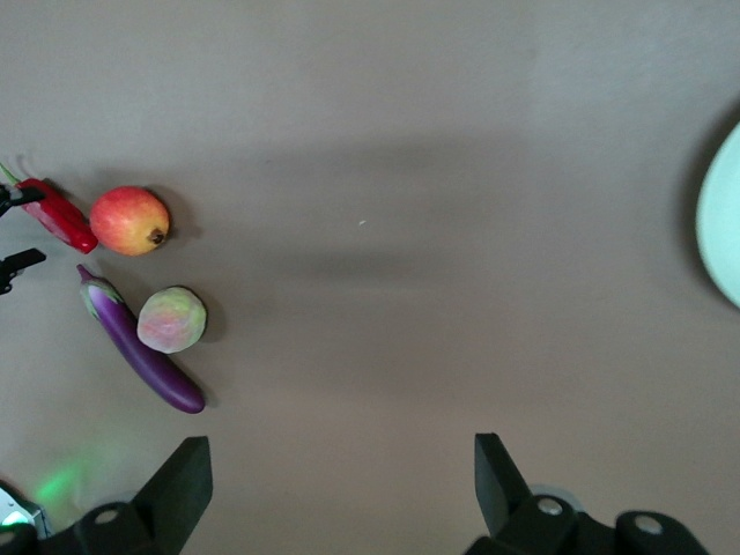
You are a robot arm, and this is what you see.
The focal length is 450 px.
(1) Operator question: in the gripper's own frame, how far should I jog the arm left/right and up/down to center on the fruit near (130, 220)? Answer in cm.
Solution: 24.7 cm left, 8.6 cm up.
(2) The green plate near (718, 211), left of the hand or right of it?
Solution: Right.
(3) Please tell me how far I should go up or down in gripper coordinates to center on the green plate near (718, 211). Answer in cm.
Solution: 9.2 cm up.
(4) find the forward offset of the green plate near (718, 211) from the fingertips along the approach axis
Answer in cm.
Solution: 20.5 cm.
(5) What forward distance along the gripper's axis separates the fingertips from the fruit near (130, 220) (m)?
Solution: 0.328 m.
